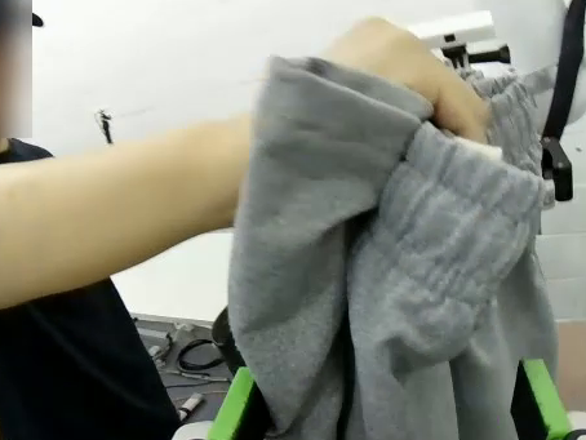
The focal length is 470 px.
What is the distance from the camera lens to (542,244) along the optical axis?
1420 millimetres

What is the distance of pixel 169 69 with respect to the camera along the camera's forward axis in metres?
1.654

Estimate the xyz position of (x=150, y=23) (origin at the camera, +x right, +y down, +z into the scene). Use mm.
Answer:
(-548, -741, 1616)

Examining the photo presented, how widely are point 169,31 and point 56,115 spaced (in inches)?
34.88

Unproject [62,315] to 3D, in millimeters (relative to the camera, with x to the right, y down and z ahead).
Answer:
(-304, 127, 557)

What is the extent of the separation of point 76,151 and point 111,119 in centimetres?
35.0

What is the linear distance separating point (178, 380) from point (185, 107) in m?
1.412

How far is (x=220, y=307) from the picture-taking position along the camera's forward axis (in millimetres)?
1149

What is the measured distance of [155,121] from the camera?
1786 millimetres

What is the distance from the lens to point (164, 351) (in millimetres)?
2581

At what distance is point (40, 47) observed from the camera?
6.417 ft

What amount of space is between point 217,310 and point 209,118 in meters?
0.798

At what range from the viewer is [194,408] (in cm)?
207.3

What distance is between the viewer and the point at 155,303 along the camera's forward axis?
1.251m

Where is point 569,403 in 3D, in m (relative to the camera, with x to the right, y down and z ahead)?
(0.391, 0.264, 0.548)

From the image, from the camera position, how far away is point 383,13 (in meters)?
1.259
